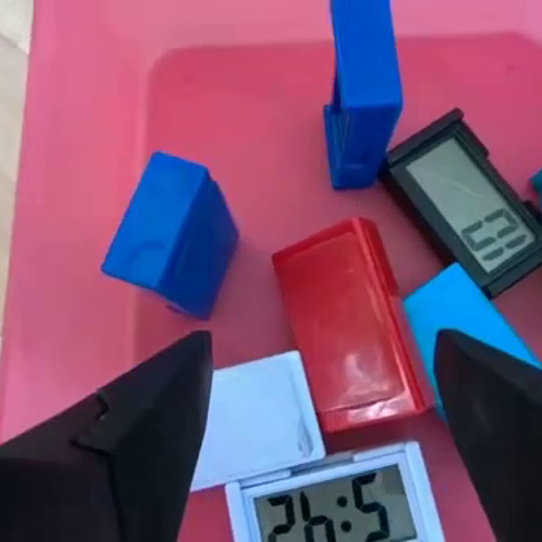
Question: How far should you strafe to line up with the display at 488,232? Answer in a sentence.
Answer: It comes to 6.0cm to the right.

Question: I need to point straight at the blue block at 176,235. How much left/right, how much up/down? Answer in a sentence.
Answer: The offset is 3.7cm to the left and 2.1cm up.

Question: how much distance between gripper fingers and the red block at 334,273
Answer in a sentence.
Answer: It measures 4.7cm.

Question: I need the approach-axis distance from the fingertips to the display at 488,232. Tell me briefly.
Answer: About 6.6cm along the axis.

